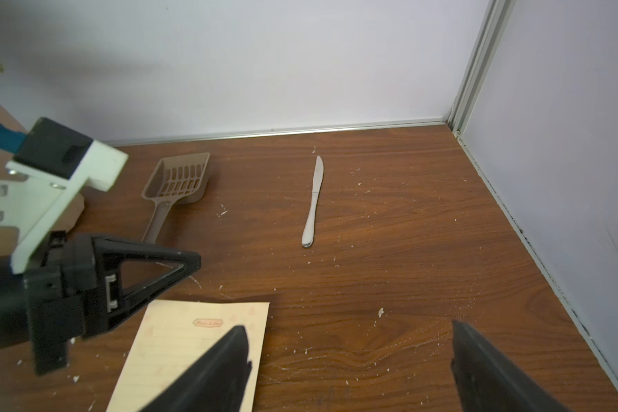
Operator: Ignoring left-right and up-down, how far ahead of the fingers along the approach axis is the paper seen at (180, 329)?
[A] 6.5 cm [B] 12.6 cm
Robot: [B]
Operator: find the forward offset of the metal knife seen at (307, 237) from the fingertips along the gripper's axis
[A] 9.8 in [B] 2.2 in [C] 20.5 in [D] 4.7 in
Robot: [A]
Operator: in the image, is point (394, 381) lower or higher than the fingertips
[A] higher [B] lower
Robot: [B]
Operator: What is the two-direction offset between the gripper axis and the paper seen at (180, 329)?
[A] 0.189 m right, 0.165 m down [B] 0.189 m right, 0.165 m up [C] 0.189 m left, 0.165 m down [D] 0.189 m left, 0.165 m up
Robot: [C]
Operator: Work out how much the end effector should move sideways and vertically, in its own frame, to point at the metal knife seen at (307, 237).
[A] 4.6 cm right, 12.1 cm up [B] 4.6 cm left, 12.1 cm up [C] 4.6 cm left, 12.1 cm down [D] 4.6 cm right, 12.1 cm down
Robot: [C]
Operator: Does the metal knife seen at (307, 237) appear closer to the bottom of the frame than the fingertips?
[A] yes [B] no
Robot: [B]
